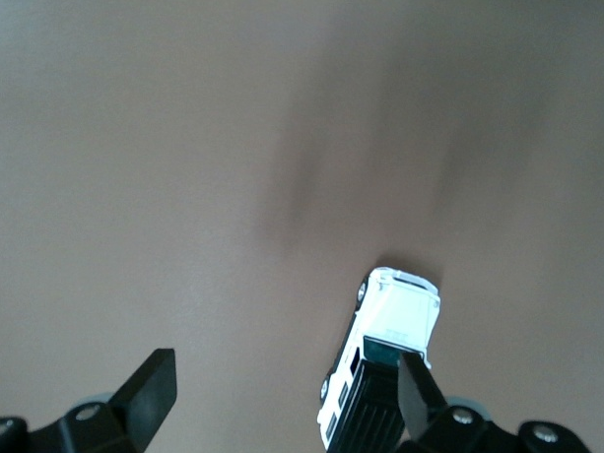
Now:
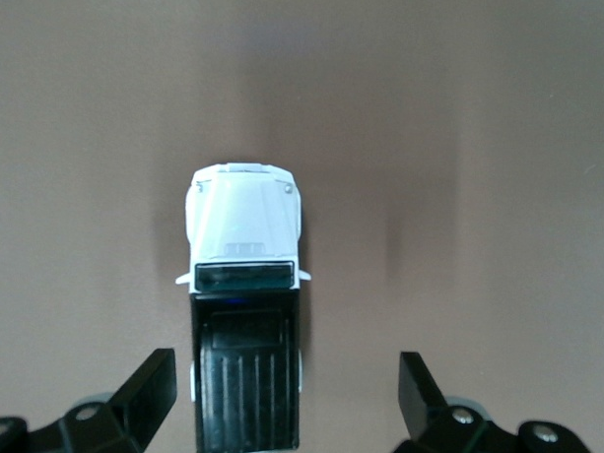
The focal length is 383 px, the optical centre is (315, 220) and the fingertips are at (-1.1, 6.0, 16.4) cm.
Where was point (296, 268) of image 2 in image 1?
[424, 358]
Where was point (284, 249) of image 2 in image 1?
[419, 343]
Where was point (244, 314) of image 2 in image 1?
[388, 382]
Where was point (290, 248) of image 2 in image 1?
[423, 343]
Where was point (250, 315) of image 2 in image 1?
[392, 384]
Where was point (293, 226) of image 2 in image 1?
[429, 328]
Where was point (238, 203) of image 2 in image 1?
[402, 304]
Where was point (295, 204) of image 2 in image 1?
[435, 314]
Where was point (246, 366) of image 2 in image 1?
[378, 413]
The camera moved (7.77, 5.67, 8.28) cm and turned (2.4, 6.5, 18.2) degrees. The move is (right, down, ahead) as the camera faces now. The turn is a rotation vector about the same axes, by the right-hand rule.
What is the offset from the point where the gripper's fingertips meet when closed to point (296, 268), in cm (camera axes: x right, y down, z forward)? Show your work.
In image 1: (424, 358)
Lens distortion: small
With the camera's turn undone = (424, 358) rotated by (-2.4, -6.5, -18.2) degrees = (419, 338)
Parallax in x = 419 − 296 = 123 px
Pixels from centre = 419 − 315 = 104 px
Depth = (focal length × move right − pixels from centre × move ahead) / parallax = (383 × 7.77 − 104 × 8.28) / 123 = (2975.91 − 861.12) / 123 = 2114.79 / 123 = 17.2 cm
Right of the camera = (x − centre x) × depth / focal length = (296 − 315) × 17.2 / 383 = -0.9 cm
Down from the camera = (y − centre y) × depth / focal length = (268 − 220) × 17.2 / 383 = 2.2 cm
Offset = (right, down, depth) − fingertips = (-0.9, 2.2, 17.2) − (-1.1, 6.0, 16.4) = (0.2, -3.8, 0.8) cm
Between the fingers? no
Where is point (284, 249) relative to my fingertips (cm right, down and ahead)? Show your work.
In image 1: (419, 343)
Lens distortion: small
With the camera's turn undone = (419, 343) rotated by (-2.4, -6.5, -18.2) degrees = (410, 325)
Parallax in x = 410 − 284 = 126 px
Pixels from centre = 410 − 315 = 95 px
Depth = (focal length × move right − pixels from centre × move ahead) / parallax = (383 × 7.77 − 95 × 8.28) / 126 = (2975.91 − 786.6) / 126 = 2189.31 / 126 = 17.4 cm
Right of the camera = (x − centre x) × depth / focal length = (284 − 315) × 17.4 / 383 = -1.4 cm
Down from the camera = (y − centre y) × depth / focal length = (249 − 220) × 17.4 / 383 = 1.3 cm
Offset = (right, down, depth) − fingertips = (-1.4, 1.3, 17.4) − (-1.1, 6.0, 16.4) = (-0.3, -4.7, 1.0) cm
Between the fingers? no
